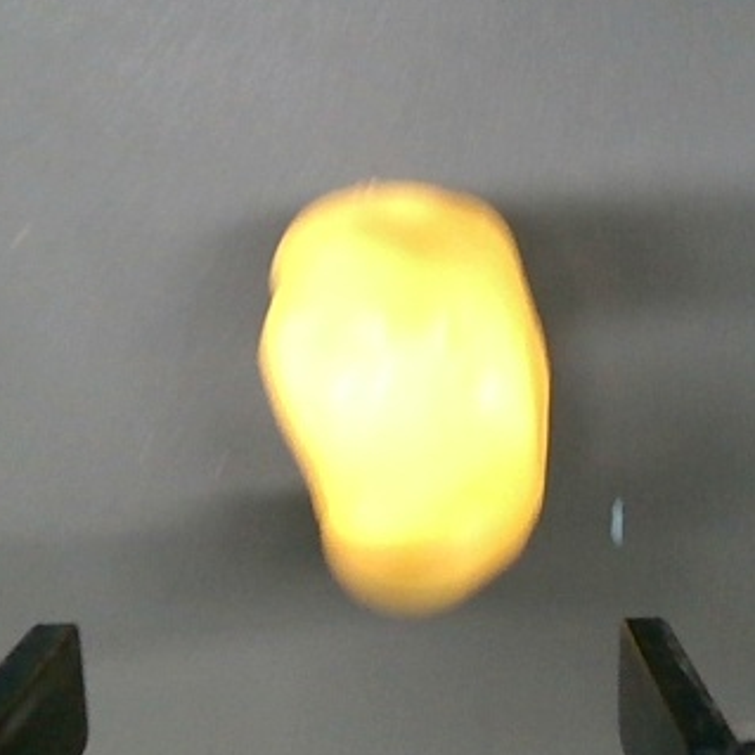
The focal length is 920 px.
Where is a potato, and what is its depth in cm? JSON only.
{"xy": [405, 391], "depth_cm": 18.9}
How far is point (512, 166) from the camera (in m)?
0.23
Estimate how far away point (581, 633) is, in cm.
25.6
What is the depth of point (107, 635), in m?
0.26
